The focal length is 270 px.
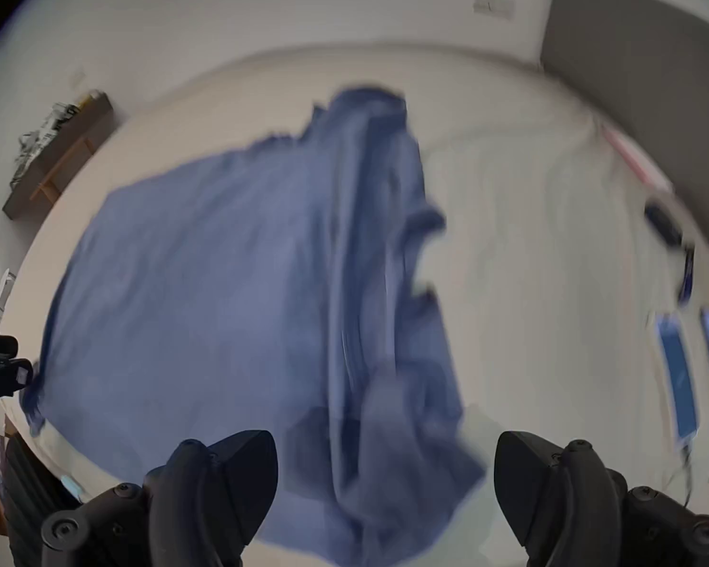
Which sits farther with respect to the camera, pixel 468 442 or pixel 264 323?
pixel 264 323

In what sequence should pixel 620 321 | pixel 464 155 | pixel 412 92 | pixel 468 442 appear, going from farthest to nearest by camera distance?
pixel 412 92
pixel 464 155
pixel 620 321
pixel 468 442

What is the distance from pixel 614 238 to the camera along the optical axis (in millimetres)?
246

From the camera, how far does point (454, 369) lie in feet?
0.65

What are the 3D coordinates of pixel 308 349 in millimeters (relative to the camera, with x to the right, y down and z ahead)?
(-39, 54, 219)

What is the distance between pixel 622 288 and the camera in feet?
0.68

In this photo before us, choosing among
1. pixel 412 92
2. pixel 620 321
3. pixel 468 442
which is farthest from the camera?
pixel 412 92

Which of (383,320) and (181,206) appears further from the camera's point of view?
(181,206)

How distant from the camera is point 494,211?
276 mm

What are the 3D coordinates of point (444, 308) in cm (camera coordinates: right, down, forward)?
(7.8, 2.1, 22.2)

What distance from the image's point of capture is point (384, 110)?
1.303 ft

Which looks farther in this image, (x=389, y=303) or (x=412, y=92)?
(x=412, y=92)

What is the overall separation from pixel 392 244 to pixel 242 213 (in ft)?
0.63

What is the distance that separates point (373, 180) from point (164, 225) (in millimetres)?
304

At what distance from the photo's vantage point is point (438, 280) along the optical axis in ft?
0.78

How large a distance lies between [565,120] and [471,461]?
2.434 ft

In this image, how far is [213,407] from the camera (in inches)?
7.77

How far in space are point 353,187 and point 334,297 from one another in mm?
139

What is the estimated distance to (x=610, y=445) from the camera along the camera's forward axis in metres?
0.14

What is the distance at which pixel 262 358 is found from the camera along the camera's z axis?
0.712 ft

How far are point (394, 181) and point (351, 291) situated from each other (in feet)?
0.50

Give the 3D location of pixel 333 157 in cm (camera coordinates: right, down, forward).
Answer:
(-3.2, -17.6, 35.3)

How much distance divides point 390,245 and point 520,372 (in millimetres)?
164
